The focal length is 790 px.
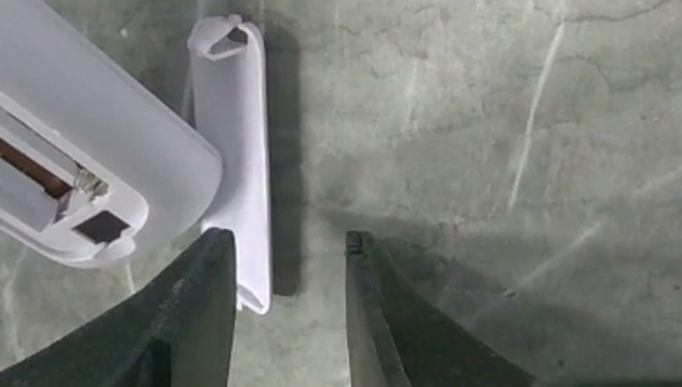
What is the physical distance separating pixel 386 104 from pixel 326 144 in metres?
0.017

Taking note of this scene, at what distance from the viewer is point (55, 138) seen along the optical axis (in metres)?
0.140

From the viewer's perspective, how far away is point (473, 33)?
128 mm

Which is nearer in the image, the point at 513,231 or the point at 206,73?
the point at 513,231

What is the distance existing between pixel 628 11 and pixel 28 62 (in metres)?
0.096

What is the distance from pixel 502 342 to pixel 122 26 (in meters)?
0.110

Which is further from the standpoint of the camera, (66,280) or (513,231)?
(66,280)

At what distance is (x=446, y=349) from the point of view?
3.46 inches

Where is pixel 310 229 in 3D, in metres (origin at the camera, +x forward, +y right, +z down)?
(0.162, -0.006, 0.007)

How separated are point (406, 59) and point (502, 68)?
1.8 centimetres

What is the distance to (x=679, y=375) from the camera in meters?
0.123

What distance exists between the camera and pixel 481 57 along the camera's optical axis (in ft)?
0.419

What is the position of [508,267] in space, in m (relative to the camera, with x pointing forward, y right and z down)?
(0.136, 0.028, 0.012)

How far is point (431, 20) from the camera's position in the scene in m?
0.131

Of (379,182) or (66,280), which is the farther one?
(66,280)

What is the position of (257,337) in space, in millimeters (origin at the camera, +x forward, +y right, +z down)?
(181, -19, 32)

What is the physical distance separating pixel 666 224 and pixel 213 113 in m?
0.090

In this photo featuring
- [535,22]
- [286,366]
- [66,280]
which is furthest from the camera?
[66,280]

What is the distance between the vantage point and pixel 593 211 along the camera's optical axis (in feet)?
0.407

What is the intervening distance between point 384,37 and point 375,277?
1.82 inches

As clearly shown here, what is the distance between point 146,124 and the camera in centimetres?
14.8

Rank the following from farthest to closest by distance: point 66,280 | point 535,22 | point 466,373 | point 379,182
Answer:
1. point 66,280
2. point 379,182
3. point 535,22
4. point 466,373

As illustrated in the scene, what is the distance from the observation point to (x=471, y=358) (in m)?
0.086
